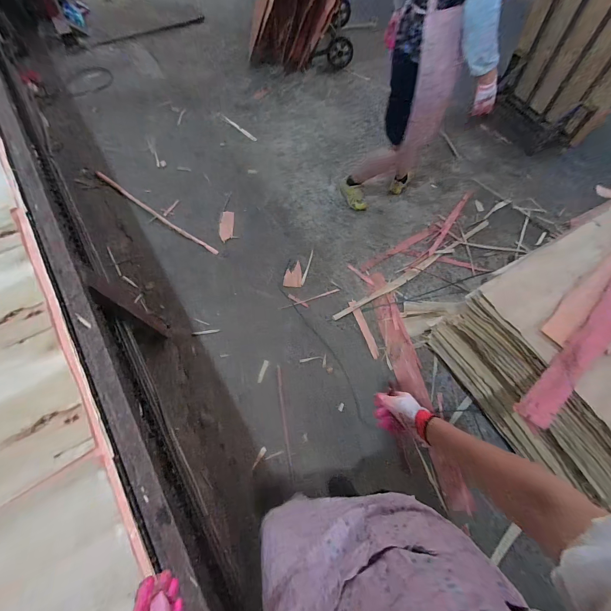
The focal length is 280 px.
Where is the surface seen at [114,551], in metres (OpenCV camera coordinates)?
(-0.395, 0.510, 0.573)

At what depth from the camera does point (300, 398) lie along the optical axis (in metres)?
1.410

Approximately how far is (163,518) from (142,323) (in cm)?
102.5

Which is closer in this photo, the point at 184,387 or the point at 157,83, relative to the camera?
the point at 184,387

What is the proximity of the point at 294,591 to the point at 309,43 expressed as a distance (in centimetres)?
299.1

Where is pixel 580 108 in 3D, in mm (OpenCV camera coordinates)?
(1764, -1263, 1776)

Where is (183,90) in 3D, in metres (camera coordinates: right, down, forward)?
(-0.921, -1.624, 2.093)

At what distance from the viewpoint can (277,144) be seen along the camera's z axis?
6.453ft

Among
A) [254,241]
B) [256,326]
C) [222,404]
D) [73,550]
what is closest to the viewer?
[73,550]

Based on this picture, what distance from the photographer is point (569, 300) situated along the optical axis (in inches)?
35.76

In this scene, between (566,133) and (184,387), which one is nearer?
(184,387)

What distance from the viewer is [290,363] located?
57.48 inches

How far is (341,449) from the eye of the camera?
1.337m

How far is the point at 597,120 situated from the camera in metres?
1.719

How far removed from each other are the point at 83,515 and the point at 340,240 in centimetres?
156.3

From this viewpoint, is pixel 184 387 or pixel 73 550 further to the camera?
pixel 184 387

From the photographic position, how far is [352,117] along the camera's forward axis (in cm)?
201.5

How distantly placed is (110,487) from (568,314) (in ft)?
4.508

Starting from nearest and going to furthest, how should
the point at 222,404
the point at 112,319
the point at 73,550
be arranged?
the point at 73,550 → the point at 112,319 → the point at 222,404

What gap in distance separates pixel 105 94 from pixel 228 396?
7.773 feet

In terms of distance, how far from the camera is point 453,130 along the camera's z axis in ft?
6.843

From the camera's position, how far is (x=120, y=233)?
1.672m

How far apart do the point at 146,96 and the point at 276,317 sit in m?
1.989
